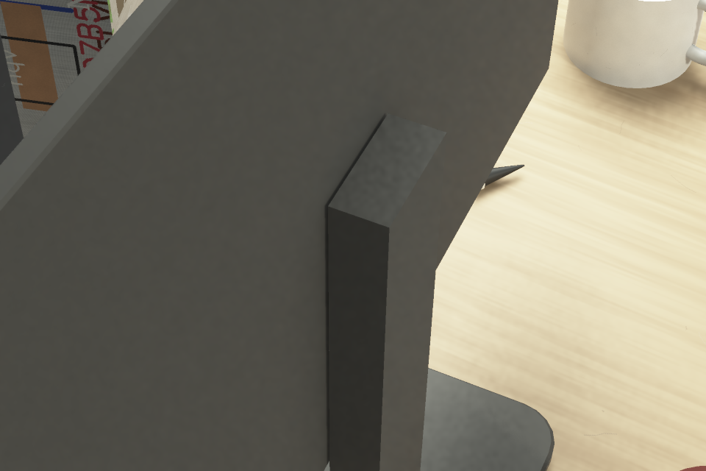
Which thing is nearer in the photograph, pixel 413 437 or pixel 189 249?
pixel 189 249

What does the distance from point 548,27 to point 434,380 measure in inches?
8.17

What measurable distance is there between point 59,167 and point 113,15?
32.0 centimetres

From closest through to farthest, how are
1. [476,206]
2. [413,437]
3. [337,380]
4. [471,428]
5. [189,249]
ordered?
[189,249]
[337,380]
[413,437]
[471,428]
[476,206]

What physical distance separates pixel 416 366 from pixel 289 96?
0.221 meters

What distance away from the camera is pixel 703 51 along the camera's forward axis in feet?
3.258

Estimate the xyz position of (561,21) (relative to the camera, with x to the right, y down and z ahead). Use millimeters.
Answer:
(148, -152, 1048)

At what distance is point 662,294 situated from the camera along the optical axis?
883 millimetres

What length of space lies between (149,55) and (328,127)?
0.156m

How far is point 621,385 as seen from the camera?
839 millimetres

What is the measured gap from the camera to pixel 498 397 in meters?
0.820

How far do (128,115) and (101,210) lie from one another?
0.082ft

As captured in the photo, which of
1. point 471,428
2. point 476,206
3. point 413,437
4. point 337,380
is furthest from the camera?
point 476,206

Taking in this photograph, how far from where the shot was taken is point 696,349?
0.856 m

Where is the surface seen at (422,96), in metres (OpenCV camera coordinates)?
(0.030, -0.059, 0.626)

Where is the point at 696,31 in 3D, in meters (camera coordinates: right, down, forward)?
(0.231, -0.137, 0.991)

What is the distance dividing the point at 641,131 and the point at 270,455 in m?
0.472

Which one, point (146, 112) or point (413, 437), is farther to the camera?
point (413, 437)

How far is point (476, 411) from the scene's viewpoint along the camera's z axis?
814 millimetres

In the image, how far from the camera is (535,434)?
0.804 meters

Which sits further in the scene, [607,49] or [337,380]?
[607,49]

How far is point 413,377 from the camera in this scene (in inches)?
26.24

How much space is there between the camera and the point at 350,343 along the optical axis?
60.4cm
